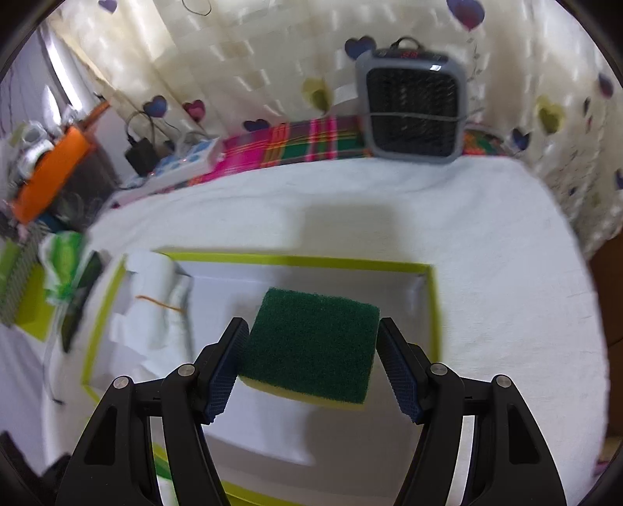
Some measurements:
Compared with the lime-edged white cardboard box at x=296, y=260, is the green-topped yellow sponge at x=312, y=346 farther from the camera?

No

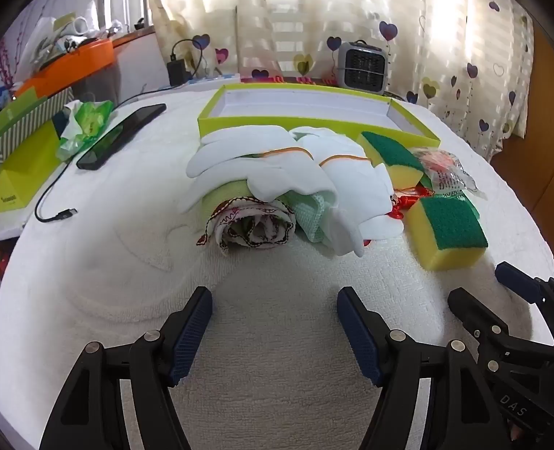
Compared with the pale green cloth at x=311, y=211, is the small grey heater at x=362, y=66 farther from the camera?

Yes

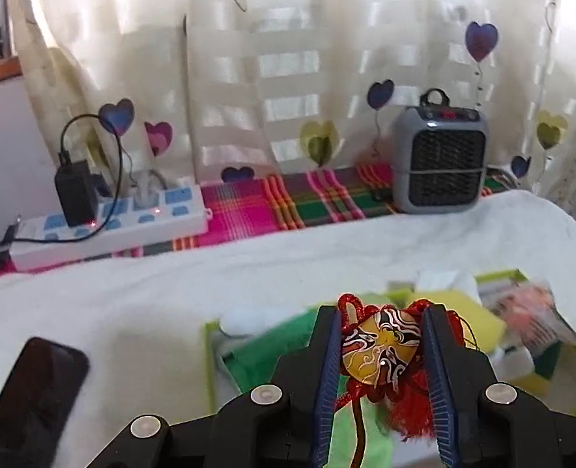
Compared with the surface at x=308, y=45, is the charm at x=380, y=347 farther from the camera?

No

